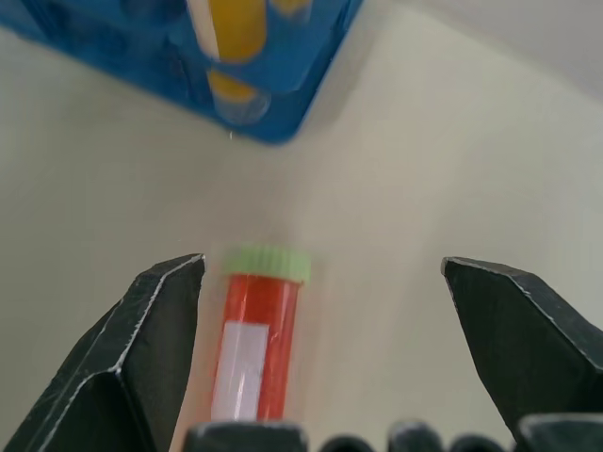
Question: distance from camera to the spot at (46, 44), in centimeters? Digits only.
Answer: 19

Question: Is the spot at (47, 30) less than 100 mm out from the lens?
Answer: No.

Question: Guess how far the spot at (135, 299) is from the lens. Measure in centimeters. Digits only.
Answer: 7

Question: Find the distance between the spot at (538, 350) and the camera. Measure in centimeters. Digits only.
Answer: 7

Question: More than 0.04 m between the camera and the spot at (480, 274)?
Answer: Yes.

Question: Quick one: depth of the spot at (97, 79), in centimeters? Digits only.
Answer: 19

